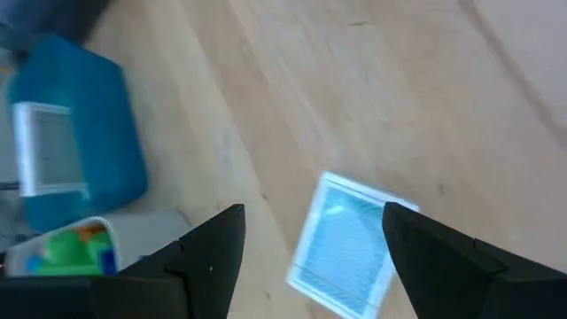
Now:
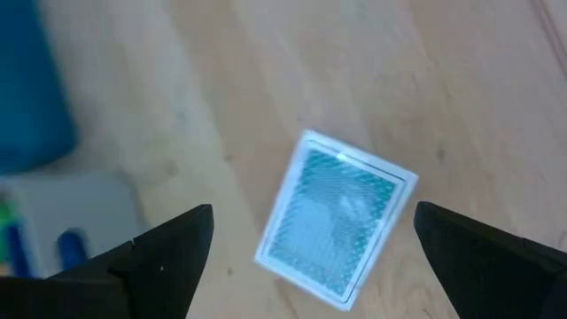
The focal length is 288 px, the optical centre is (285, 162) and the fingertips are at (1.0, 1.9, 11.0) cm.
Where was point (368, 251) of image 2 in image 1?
[381, 273]
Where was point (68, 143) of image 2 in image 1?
[143, 186]
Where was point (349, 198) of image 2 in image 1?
[363, 227]
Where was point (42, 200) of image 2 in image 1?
[125, 231]
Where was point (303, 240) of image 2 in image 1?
[326, 265]
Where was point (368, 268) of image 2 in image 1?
[382, 290]
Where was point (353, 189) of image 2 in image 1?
[366, 219]
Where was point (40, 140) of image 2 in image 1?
[123, 185]
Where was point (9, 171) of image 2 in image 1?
[99, 210]
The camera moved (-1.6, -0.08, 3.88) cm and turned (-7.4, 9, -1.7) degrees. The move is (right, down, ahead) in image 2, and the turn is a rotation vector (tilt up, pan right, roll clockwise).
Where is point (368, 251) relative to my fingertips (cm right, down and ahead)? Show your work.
Match in image 1: (381, 273)
Lens distortion: small
Corrected for the turn = (381, 273) rotated by (7.4, -9, 1.7) degrees = (328, 231)
Disparity in x = 328 - 368 = -40 px
Pixels from centre = 328 - 285 = 43 px
Depth = (focal length × move right - pixels from centre × move ahead) / disparity = (288 × (-1.6) - 43 × 3.88) / (-40) = (-460.8 - 166.84) / (-40) = -627.64 / (-40) = 15.7 cm
Right of the camera = (x - centre x) × depth / focal length = (368 - 285) × 15.7 / 288 = 4.5 cm
Down from the camera = (y - centre y) × depth / focal length = (251 - 162) × 15.7 / 288 = 4.9 cm
From the fingertips = (right, down, depth) - fingertips = (4.5, 4.9, 15.7) - (1.0, 1.9, 11.0) = (3.5, 3.0, 4.7) cm
If I closed now, would that point be between the fingertips? no
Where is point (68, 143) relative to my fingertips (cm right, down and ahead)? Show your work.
Match in image 1: (143, 186)
Lens distortion: small, but the shift is too small to rely on once the turn is undone
Depth ≈ 24.7 cm
Right of the camera ≈ -18.9 cm
Down from the camera ≈ -1.6 cm
From the fingertips = (right, down, depth) - fingertips = (-18.9, -1.6, 24.7) - (1.0, 1.9, 11.0) = (-19.9, -3.5, 13.7) cm
If I closed now, would that point be between the fingertips? no
